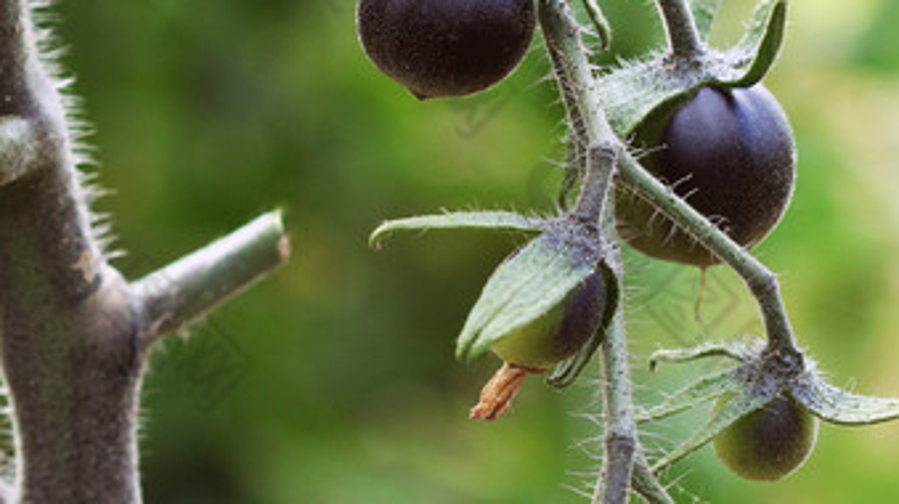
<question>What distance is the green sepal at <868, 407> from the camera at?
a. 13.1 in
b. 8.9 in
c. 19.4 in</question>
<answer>a. 13.1 in</answer>
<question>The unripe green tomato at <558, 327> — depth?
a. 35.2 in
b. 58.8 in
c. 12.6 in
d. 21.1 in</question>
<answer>c. 12.6 in</answer>
